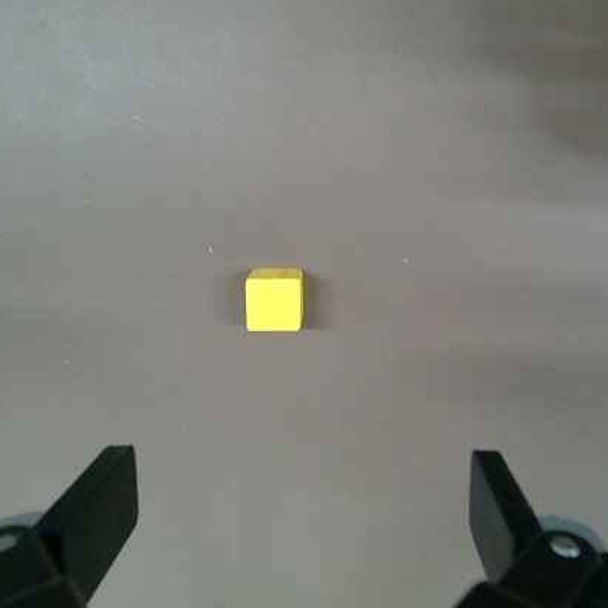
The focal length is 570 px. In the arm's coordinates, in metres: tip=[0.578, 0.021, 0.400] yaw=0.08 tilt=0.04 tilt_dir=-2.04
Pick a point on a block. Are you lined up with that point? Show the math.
Block: at (274, 301)
Going straight down, the gripper lands at: (341, 254)
Offset right in the picture ≈ -0.060 m
Offset up in the picture ≈ -0.034 m
Picture right, in the arm's axes = (cos(yaw), sin(yaw)) = (cos(0.08), sin(0.08)) = (0.997, 0.080)
Picture up, in the arm's axes = (-sin(yaw), cos(yaw)) = (-0.080, 0.997)
Move = offset right × picture right + offset up × picture up = -0.060 × (0.997, 0.080) + (-0.034) × (-0.080, 0.997) = (-0.057, -0.039) m
Goal = tip + move = (0.578, 0.021) + (-0.057, -0.039) = (0.521, -0.018) m
Length of the move = √((-0.057)² + (-0.039)²) = 0.069 m
Lined up (within 0.02 m)? 0.069 ≥ 0.02, so no
